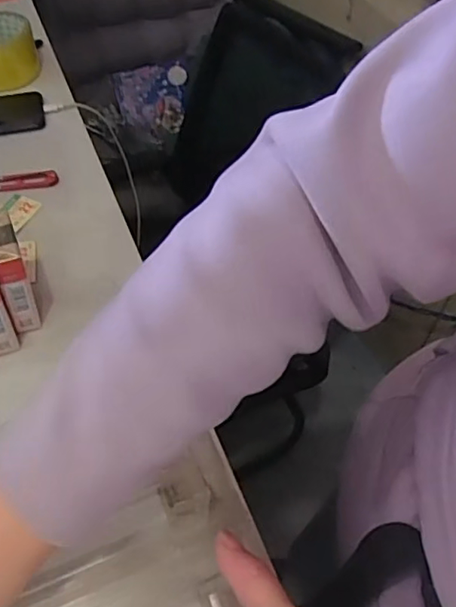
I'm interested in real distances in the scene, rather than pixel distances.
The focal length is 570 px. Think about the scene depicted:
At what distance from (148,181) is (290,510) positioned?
727 mm

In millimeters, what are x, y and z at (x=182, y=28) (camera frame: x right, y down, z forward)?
(-105, -634, 1287)

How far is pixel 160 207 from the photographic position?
1124 millimetres

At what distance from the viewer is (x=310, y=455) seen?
47.24 inches

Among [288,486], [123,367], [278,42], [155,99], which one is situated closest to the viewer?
[123,367]

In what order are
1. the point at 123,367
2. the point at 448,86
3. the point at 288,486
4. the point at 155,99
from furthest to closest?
the point at 155,99
the point at 288,486
the point at 123,367
the point at 448,86

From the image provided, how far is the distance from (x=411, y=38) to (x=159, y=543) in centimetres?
30.8

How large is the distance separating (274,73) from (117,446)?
3.224 ft

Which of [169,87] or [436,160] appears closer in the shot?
[436,160]

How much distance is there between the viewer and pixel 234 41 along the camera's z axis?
3.349 ft

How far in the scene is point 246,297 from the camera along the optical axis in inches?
9.98

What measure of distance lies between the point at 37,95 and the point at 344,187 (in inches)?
20.73

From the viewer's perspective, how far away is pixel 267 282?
25.4cm

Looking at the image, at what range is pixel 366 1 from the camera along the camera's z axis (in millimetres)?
1080

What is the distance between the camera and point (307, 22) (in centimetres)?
120.0

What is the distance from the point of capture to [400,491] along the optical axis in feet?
1.20

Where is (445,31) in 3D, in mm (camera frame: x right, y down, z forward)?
(82, -104, 221)

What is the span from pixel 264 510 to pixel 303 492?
88 millimetres

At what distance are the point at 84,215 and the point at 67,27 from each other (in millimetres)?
830

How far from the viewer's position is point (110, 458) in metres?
0.26

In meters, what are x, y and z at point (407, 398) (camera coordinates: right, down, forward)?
(0.124, 0.066, 0.408)

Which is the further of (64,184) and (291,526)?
(291,526)

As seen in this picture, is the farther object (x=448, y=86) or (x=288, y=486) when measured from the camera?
(x=288, y=486)
